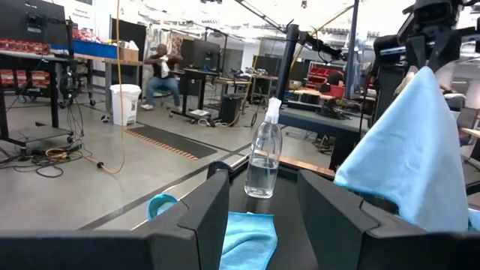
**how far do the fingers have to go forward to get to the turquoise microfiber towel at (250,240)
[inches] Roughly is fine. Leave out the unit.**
10

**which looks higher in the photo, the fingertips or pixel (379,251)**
the fingertips

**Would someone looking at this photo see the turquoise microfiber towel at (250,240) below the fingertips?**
yes

